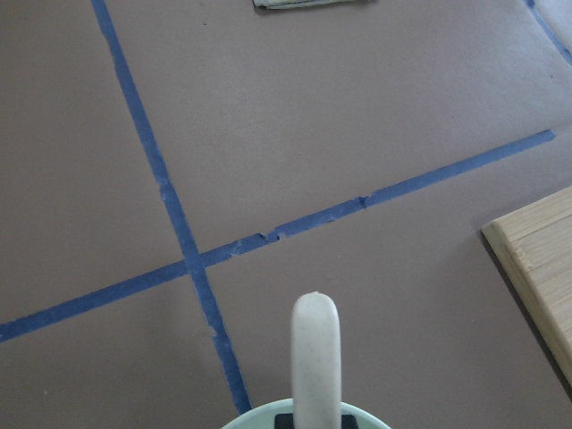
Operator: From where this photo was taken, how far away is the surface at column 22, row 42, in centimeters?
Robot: Maybe 30.3 cm.
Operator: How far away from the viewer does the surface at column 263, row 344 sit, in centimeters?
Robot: Depth: 25.9 cm.
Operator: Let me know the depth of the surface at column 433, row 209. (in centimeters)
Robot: Maybe 31.3 cm.
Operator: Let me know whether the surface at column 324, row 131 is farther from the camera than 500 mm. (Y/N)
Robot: N
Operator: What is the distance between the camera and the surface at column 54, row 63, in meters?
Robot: I'd estimate 0.301 m.
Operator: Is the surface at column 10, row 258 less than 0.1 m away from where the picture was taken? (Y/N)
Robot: N
